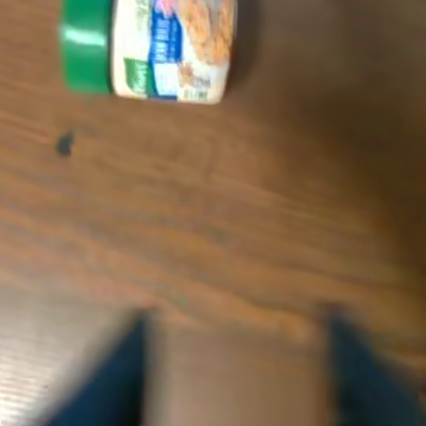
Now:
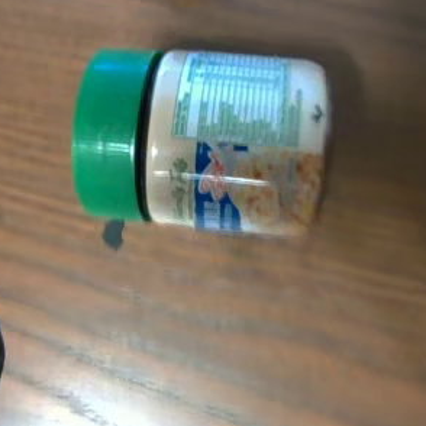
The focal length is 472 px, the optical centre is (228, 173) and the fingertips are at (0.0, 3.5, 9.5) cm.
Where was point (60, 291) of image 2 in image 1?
[17, 185]
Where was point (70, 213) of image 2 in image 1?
[29, 128]
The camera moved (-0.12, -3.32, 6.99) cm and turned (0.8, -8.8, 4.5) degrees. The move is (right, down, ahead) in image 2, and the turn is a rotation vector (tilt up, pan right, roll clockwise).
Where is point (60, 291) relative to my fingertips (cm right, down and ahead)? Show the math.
Match in image 1: (17, 185)
Lens distortion: small
With the camera's turn undone = (17, 185) rotated by (-0.8, 8.8, -4.5) degrees = (101, 204)
Shift in y = 204 - 291 = -87 px
Pixels from centre = 204 - 173 = 31 px
Depth = (focal length × move down - pixels from centre × move ahead) / shift = (472 × (-3.32) - 31 × 6.99) / (-87) = (-1567.04 - 216.69) / (-87) = -1783.73 / (-87) = 20.5 cm
Right of the camera = (x - centre x) × depth / focal length = (60 - 228) × 20.5 / 472 = -7.3 cm
Down from the camera = (y - centre y) × depth / focal length = (291 - 173) × 20.5 / 472 = 5.1 cm
Offset = (right, down, depth) - fingertips = (-7.3, 5.1, 20.5) - (0.0, 3.5, 9.5) = (-7.3, 1.6, 11.0) cm
Between the fingers? no
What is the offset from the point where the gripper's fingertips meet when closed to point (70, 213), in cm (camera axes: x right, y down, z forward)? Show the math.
Match in image 1: (29, 128)
Lens distortion: small
With the camera's turn undone = (29, 128) rotated by (-0.8, 8.8, -4.5) degrees = (107, 149)
Shift in y = 149 - 213 = -64 px
Pixels from centre = 149 - 173 = -24 px
Depth = (focal length × move down - pixels from centre × move ahead) / shift = (472 × (-3.32) - (-24) × 6.99) / (-64) = (-1567.04 - (-167.76)) / (-64) = -1399.28 / (-64) = 21.9 cm
Right of the camera = (x - centre x) × depth / focal length = (70 - 228) × 21.9 / 472 = -7.3 cm
Down from the camera = (y - centre y) × depth / focal length = (213 - 173) × 21.9 / 472 = 1.9 cm
Offset = (right, down, depth) - fingertips = (-7.3, 1.9, 21.9) - (0.0, 3.5, 9.5) = (-7.3, -1.6, 12.4) cm
Between the fingers? no
